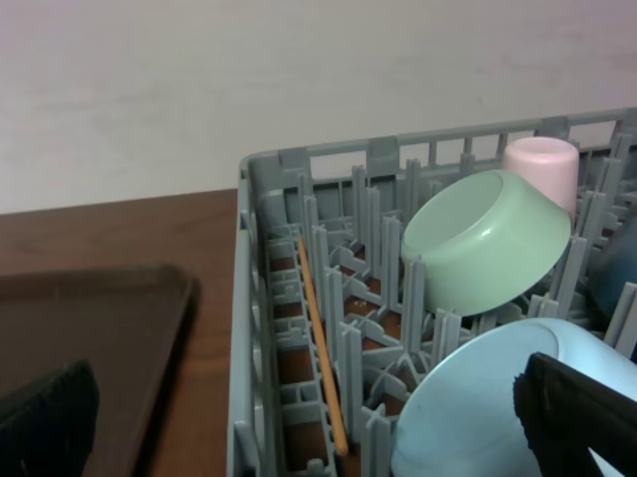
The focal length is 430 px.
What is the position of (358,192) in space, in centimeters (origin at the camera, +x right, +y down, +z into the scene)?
(4.2, -4.8, 45.5)

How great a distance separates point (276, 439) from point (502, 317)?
27.9 cm

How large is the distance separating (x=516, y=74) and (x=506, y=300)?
16.21 inches

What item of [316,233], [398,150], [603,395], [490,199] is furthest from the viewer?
[398,150]

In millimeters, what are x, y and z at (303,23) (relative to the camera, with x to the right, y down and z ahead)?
(-19, -264, 524)

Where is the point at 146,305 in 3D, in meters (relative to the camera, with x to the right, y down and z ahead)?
(-0.166, 0.065, 0.409)

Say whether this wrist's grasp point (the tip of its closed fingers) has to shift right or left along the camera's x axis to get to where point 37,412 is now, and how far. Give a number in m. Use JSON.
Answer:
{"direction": "left", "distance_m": 0.044}

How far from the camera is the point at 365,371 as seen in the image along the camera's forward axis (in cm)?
29.8

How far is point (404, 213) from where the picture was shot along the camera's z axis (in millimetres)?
472

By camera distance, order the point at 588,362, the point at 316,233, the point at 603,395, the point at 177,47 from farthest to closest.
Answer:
the point at 177,47
the point at 316,233
the point at 588,362
the point at 603,395

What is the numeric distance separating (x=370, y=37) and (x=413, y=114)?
11.4 centimetres

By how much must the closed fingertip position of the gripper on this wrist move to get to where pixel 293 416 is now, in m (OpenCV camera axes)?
(0.000, -0.005, -0.025)

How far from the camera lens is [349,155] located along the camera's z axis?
19.66 inches

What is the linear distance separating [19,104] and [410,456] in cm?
61.0

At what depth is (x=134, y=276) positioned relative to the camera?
44.0cm

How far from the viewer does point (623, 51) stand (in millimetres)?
571

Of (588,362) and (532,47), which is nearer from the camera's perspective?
(588,362)

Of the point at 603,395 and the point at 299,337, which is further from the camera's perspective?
the point at 299,337

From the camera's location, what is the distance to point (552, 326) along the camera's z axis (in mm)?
183

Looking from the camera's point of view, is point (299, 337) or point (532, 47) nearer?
point (299, 337)

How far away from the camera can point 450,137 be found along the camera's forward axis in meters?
0.461

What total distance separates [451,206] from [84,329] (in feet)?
1.114

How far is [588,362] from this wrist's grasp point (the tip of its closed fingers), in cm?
12.1

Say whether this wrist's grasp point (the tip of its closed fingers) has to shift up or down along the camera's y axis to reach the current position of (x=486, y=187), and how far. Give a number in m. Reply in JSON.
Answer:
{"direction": "up", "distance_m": 0.071}

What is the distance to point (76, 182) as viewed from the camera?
0.585 metres

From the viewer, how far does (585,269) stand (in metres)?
0.352

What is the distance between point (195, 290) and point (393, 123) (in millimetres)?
347
